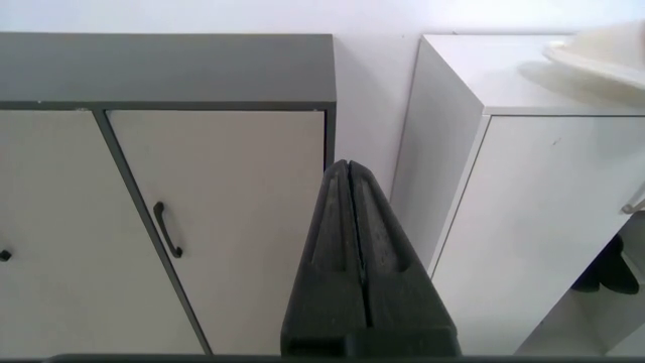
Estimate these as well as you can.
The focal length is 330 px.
### How far into the scene is the dark cabinet seen at (166, 66), counting from the camera? Reply in plain English.
That's 48.7 cm.

### Compare the point at (577, 229) with the point at (594, 93): which one is closer to the camera? Reply in plain English.
The point at (594, 93), by the look of it.

### Is it more than 39 cm from the camera to the curved handle seen at (165, 231)?
yes

### So how far away from us is the point at (186, 260) in this picture? Reply in plain English.
Depth: 58.6 cm.

